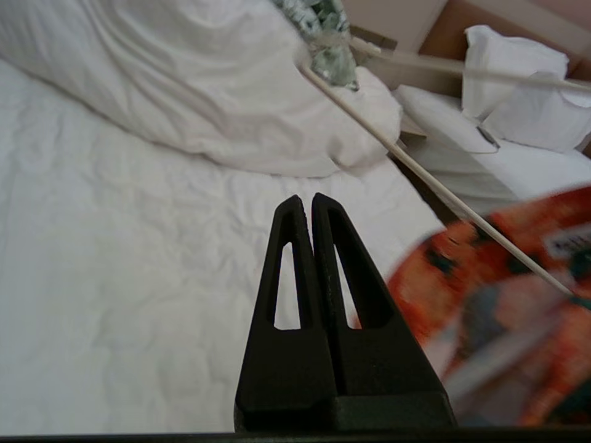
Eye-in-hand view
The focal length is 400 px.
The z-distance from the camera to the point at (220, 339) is 532 mm.
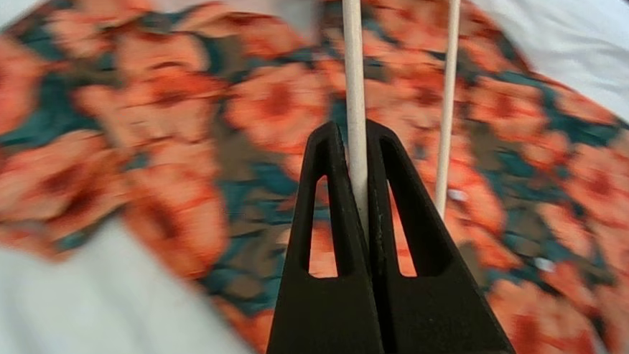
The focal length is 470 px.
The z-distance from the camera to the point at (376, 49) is 529 mm.
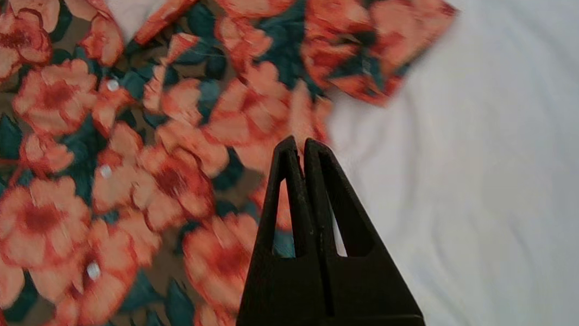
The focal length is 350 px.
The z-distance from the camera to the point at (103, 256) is 356 mm.
